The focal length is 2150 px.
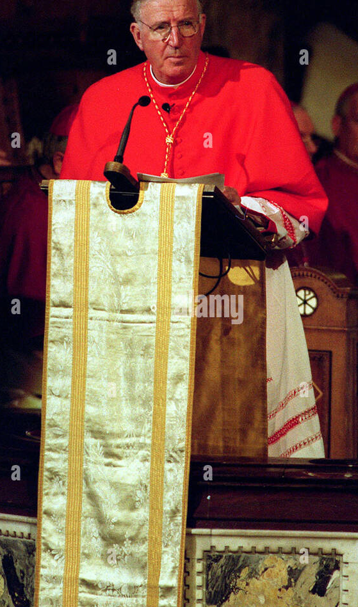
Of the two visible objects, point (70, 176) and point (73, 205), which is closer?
point (73, 205)

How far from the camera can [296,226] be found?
7160 mm

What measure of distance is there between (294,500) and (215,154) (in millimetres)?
1546

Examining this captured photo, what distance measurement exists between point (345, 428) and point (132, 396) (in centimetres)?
341

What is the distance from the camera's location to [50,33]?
11033 mm

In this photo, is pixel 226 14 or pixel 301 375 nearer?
pixel 301 375

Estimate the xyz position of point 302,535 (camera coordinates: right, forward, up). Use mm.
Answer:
(378, 6552, -711)

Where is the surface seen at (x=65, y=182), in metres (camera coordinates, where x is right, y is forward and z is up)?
(-0.33, 6.32, 0.36)

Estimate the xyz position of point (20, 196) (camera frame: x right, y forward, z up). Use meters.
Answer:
(-0.80, 10.86, 0.54)

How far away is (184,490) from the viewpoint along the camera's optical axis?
6.17m

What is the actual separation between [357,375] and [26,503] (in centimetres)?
310

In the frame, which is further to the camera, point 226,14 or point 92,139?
point 226,14

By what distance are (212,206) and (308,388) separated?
1565 mm

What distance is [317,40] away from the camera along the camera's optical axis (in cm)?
1119

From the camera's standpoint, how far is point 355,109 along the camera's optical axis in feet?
37.3

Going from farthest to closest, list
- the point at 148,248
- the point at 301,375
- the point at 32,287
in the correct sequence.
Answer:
1. the point at 32,287
2. the point at 301,375
3. the point at 148,248

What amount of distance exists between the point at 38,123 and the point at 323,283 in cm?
207

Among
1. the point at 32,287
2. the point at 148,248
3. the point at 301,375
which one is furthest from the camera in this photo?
the point at 32,287

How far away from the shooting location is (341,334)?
968 cm

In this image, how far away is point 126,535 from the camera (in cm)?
621

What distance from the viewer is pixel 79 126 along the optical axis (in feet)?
26.1

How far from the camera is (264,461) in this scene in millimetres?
6631

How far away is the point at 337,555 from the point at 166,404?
31.3 inches
